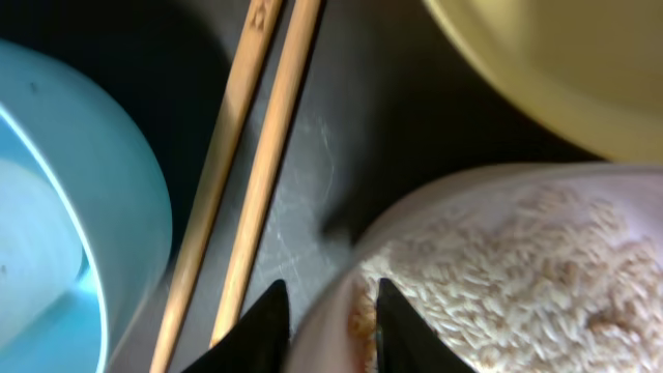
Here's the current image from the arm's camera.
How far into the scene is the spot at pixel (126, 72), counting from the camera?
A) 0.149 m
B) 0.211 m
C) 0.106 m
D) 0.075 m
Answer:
C)
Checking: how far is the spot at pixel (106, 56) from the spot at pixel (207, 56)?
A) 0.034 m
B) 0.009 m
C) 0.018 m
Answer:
A)
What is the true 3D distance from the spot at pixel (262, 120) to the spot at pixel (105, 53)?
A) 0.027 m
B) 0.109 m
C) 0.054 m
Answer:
C)
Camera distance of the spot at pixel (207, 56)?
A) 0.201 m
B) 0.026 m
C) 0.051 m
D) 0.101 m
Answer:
D)
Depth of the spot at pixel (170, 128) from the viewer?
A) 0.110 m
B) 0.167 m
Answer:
A)
